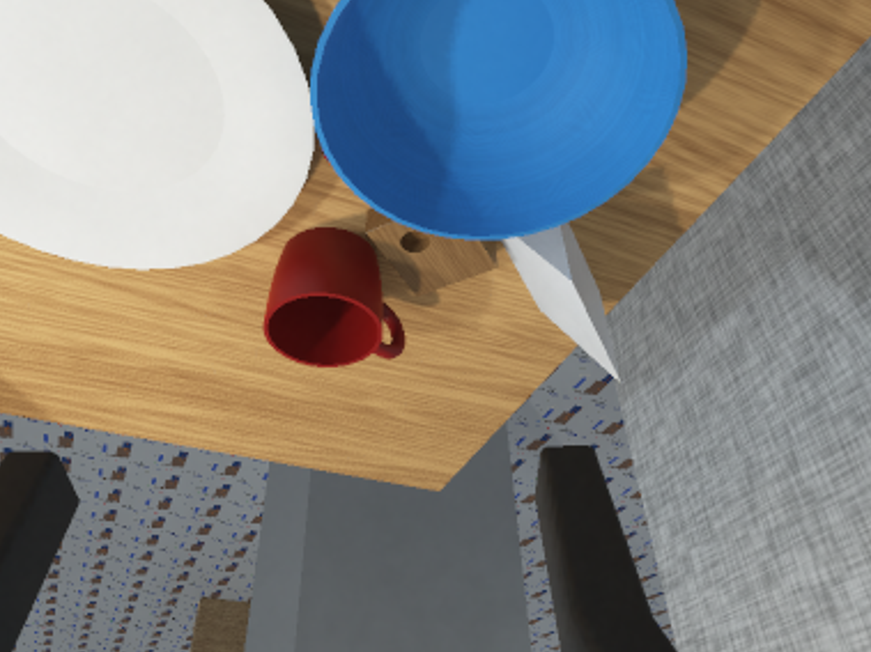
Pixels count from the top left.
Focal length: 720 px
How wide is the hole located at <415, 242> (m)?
0.019 m.
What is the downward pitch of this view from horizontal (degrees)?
39°.
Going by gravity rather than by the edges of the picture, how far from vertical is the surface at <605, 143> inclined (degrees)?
29°.
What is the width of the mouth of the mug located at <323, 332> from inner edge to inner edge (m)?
0.070 m.
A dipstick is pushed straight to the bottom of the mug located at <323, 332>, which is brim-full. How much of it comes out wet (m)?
0.060 m.
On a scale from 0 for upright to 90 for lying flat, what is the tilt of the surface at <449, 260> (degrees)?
90°.
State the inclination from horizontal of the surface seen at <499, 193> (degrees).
61°.
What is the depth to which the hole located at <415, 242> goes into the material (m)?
0.011 m.
